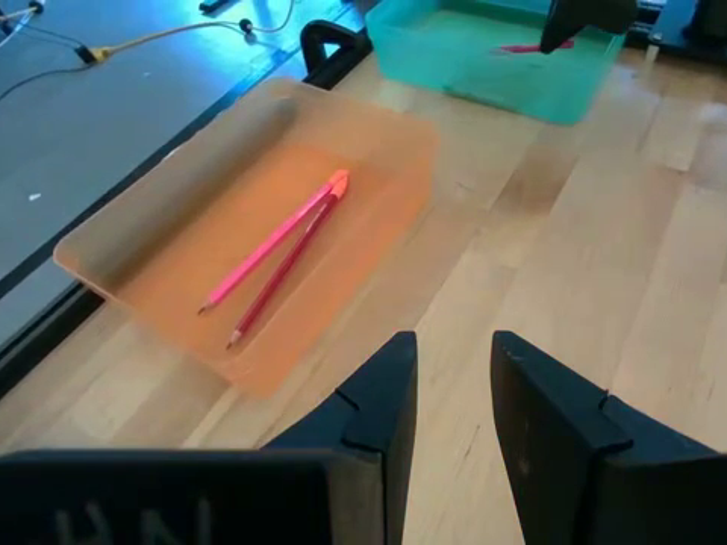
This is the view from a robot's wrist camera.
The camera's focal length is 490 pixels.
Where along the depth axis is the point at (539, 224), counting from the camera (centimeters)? 40.9 centimeters from the camera.
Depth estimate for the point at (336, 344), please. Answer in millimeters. The camera is 368 millimeters from the point at (336, 344).
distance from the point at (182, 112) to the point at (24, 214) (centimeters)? ~74.6 centimeters
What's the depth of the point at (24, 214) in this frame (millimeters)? Estimated at 1948 millimeters.
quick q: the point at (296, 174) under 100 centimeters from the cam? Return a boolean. True
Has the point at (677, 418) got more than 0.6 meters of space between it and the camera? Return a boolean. False
